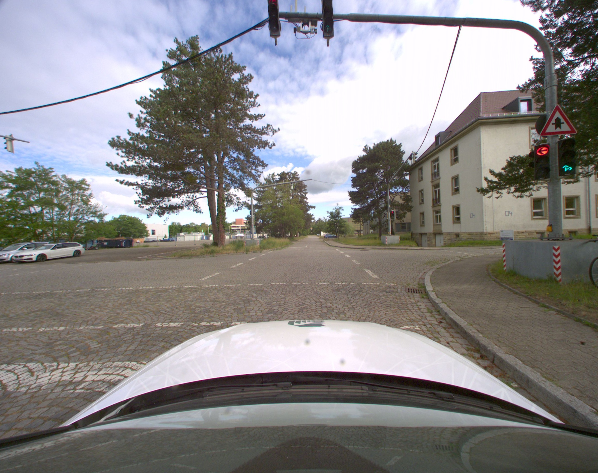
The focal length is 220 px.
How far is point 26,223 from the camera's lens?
76.7 ft

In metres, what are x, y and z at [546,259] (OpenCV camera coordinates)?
(5.67, 0.57, 5.22)

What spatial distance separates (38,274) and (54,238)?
25.2 metres

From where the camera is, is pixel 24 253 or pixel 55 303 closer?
pixel 55 303

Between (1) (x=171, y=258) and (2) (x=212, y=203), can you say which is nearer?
(1) (x=171, y=258)

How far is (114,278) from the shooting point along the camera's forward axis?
29.5 feet

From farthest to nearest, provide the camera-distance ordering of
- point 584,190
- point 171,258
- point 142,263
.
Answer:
point 584,190, point 171,258, point 142,263

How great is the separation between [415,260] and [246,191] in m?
20.6

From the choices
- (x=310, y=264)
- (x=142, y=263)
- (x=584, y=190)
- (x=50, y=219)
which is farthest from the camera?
(x=50, y=219)

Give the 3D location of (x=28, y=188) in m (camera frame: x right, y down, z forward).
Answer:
(-32.99, -5.53, 26.89)

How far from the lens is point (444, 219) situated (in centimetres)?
2910

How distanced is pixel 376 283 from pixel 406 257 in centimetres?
668

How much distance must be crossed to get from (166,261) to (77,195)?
25.1m

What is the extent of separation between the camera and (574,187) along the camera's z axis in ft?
71.4

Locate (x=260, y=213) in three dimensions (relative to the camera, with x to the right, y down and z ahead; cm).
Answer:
(-1001, -503, 5271)

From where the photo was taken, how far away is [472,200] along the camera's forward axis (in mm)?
23871

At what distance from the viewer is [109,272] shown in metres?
10.8

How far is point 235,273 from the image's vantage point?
902cm

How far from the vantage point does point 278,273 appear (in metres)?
8.59

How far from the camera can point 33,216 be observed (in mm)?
24306

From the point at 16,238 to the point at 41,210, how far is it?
358 cm

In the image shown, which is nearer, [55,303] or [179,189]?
[55,303]

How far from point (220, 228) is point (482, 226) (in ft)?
87.1
